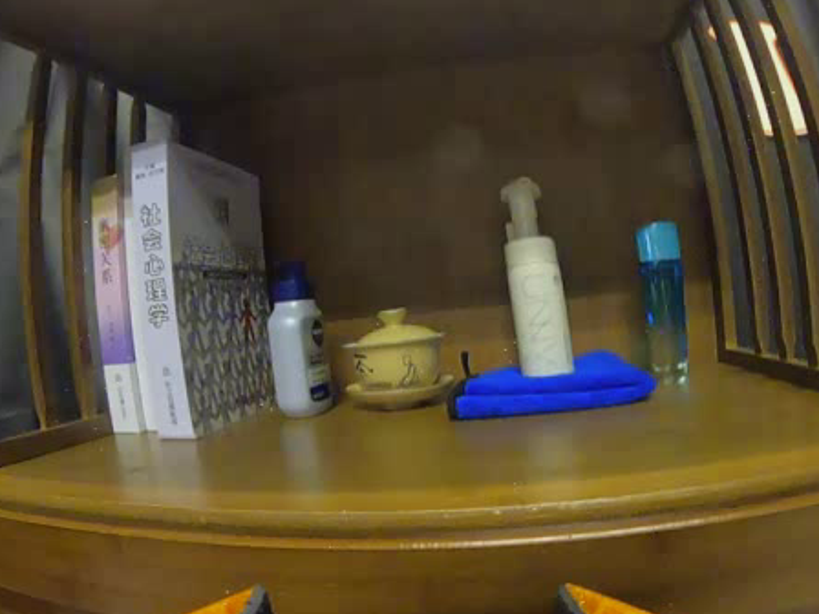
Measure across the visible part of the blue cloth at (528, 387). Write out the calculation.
True size ≈ 13.5 cm
Edges: (456, 397), (648, 373)
Size in the image = √((648 - 456)² + (397 - 373)²) = 193 px
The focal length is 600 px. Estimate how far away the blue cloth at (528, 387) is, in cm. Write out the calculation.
Depth = focal length × true size / size in the image = 600 × 13.5 / 193 = 42.0 cm
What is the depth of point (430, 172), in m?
0.571
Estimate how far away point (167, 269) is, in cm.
40.2
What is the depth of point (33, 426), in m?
0.370
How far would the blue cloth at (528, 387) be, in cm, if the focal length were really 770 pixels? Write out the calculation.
Depth = focal length × true size / size in the image = 770 × 13.5 / 193 = 53.9 cm
